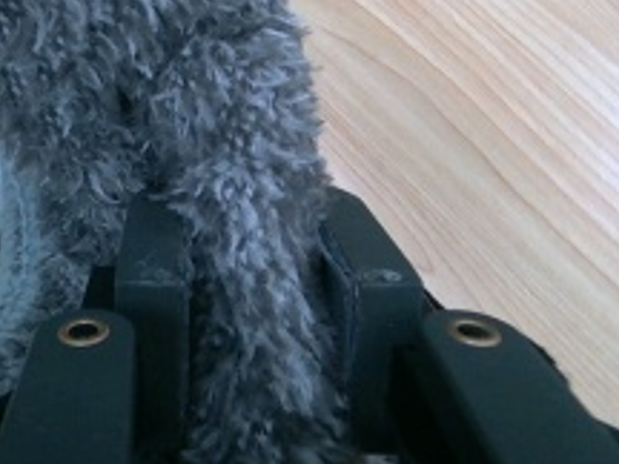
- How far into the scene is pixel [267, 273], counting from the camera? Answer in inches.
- approximately 3.2in
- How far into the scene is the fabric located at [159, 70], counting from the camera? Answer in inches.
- approximately 3.5in
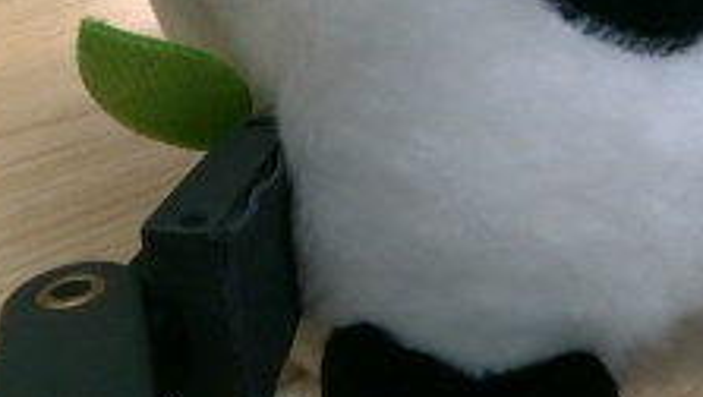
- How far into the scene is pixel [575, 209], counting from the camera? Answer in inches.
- approximately 3.1in
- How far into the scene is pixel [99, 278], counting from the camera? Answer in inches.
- approximately 2.9in
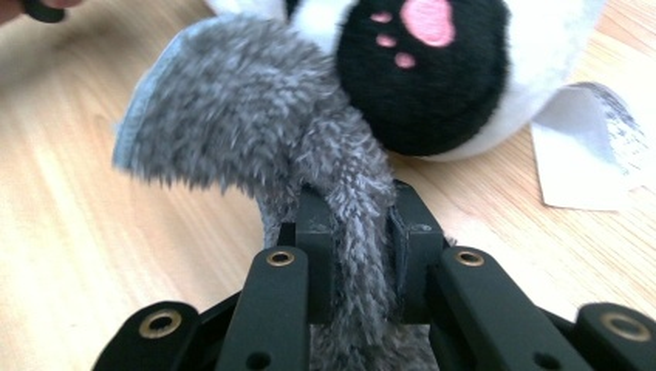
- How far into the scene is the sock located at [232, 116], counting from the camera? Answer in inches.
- approximately 3.5in
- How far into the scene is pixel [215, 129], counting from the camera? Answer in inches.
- approximately 3.6in
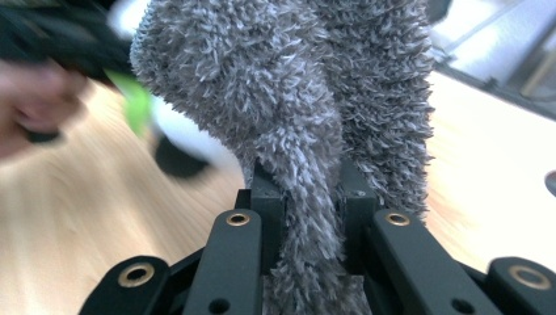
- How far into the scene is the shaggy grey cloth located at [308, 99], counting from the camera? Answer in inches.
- approximately 3.2in
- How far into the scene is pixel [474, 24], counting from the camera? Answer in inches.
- approximately 67.8in
